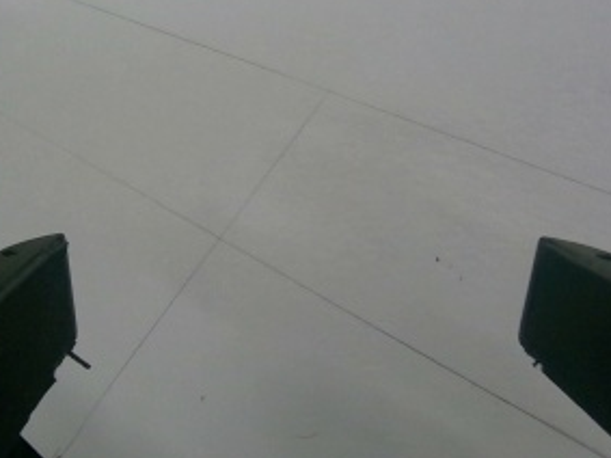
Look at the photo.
Q: what's the real distance the spot at (573, 426) to the spot at (489, 219)
Report lengths in inches. No need to be exact.
A: 3
Q: depth check: the spot at (573, 426) beyond the spot at (489, 219)?
A: No.
Q: Which of the spot at (365, 247) or the spot at (3, 7) is the shorter distance from the camera?
A: spot at (365, 247)
Q: Can you see whether the spot at (322, 167) or the spot at (137, 335) is farther from the camera?
A: spot at (322, 167)
Q: Estimate the distance from the camera to the spot at (411, 284). Report lengths in inches. No need to be exact.
A: 7
